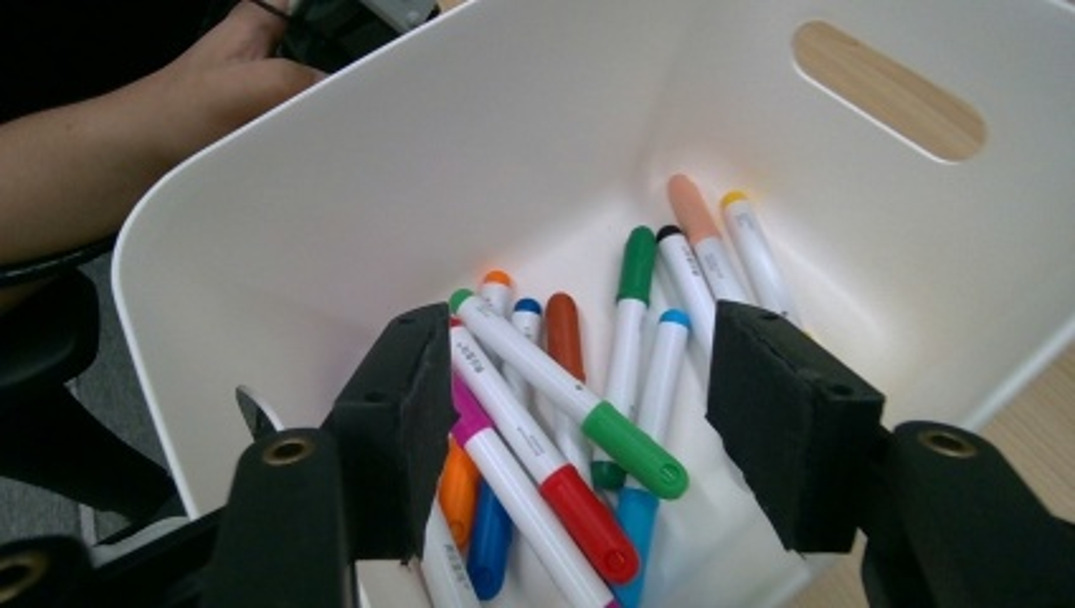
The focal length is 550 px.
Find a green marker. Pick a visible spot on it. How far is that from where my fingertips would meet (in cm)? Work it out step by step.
Where the fingertips would meet: pixel (580, 336), depth ≈ 11.2 cm
Green marker: pixel (632, 449), depth ≈ 23.3 cm
Forward = object depth - fingertip depth = 23.3 - 11.2 = 12.1 cm
Right of the fingertips ≈ 3.2 cm
Down from the fingertips ≈ 5.5 cm
Straight-line distance = √(forward² + right² + down²) = √(12.1² + 3.2² + 5.5²) = 13.7 cm
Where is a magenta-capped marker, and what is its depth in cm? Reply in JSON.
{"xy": [472, 424], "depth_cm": 24.6}
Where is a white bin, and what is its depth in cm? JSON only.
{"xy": [480, 155], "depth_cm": 23.4}
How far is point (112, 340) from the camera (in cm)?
104.1
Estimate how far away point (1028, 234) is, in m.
0.193
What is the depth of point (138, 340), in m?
0.135
